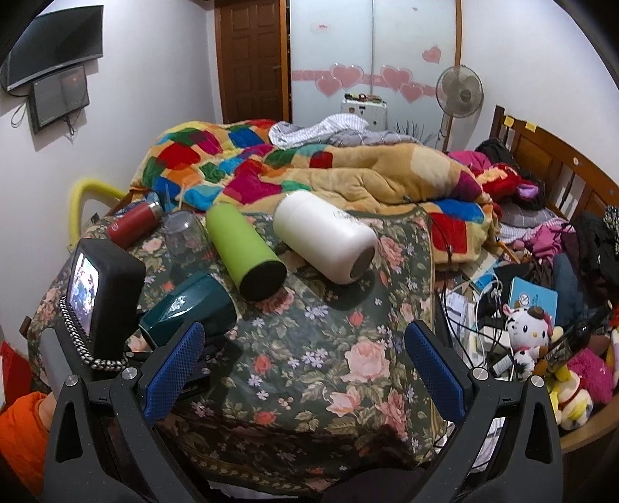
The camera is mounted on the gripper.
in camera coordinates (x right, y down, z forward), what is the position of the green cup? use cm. (-5.1, 1.7, 26.8)
